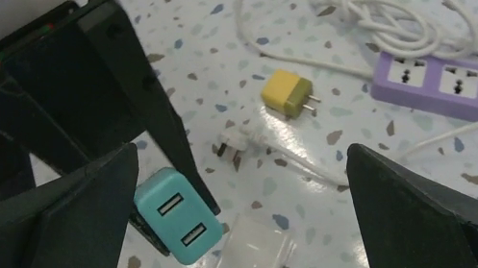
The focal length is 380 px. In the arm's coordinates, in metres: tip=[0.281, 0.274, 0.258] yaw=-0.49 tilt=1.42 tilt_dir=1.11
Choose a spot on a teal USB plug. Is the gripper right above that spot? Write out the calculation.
Teal USB plug: pixel (167, 202)
Where the gripper would land: (296, 256)
Offset right in the image ≈ -0.040 m
Offset up in the image ≈ -0.011 m (measured parallel to the ground, though from here the point appears above the landing spot)
Image right, in the arm's axes = (cos(yaw), sin(yaw)) = (cos(-0.49), sin(-0.49)) = (0.882, -0.471)
Image up, in the arm's axes = (-sin(yaw), cos(yaw)) = (0.471, 0.882)
Move = offset right * image right + offset up * image up = -0.040 * (0.882, -0.471) + (-0.011) * (0.471, 0.882) = (-0.040, 0.009) m
Goal = tip + move = (0.281, 0.274) + (-0.040, 0.009) = (0.241, 0.283) m
Distance to move = sqrt((-0.040)^2 + 0.009^2) = 0.041 m
Lined up (within 0.02 m)? 0.041 >= 0.02, so no
